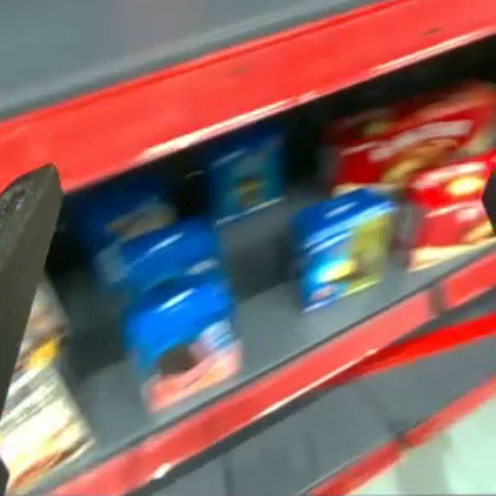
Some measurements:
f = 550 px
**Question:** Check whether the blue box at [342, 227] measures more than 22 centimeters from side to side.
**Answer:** No

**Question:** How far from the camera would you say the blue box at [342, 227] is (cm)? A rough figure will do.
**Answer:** 57

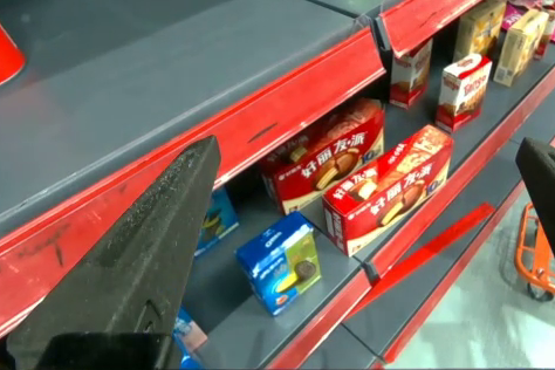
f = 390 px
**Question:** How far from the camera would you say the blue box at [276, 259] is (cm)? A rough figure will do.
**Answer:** 50

